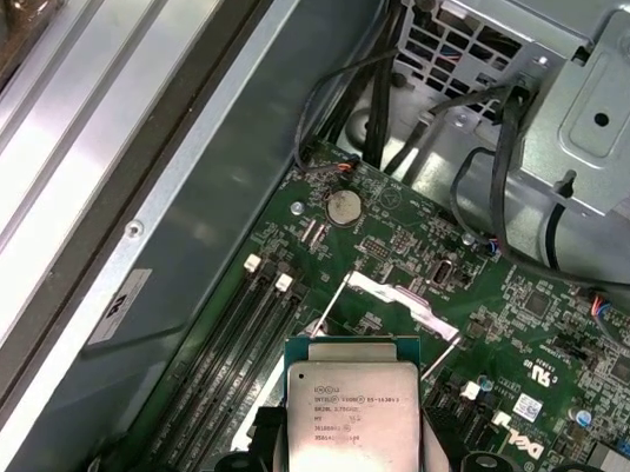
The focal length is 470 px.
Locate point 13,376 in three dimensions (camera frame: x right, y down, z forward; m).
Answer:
(-0.080, 0.037, 0.123)

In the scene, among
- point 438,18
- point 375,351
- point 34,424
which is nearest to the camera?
point 34,424

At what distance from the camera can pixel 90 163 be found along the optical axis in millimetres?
307

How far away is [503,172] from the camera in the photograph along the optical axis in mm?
202

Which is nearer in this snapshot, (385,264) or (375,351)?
(375,351)

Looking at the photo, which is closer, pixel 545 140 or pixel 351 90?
pixel 545 140

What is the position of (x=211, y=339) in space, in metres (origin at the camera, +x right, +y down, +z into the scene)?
(-0.059, 0.059, 0.268)

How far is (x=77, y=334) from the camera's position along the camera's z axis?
0.125 metres

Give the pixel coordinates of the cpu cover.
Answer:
(396, 297)

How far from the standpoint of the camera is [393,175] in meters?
0.289

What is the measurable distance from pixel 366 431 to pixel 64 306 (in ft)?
0.324

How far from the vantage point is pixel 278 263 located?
272mm

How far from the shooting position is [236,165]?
0.626 feet

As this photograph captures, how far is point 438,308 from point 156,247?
0.168 m

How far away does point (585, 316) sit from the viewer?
0.862 ft

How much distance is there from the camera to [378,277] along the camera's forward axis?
0.270 metres

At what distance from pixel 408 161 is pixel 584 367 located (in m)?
0.155
